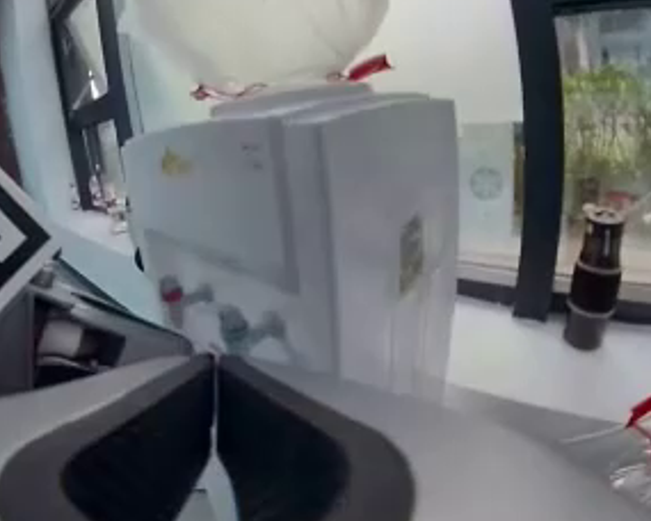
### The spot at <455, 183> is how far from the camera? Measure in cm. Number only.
40.4

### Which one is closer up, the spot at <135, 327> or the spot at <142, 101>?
spot at <135, 327>

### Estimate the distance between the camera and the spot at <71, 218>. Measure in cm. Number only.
181.6

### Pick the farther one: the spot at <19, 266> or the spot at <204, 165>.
spot at <204, 165>

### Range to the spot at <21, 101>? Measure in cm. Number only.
164.6

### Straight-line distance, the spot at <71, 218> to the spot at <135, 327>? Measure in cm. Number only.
223.7

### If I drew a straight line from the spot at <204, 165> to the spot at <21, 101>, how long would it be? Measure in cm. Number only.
268.4

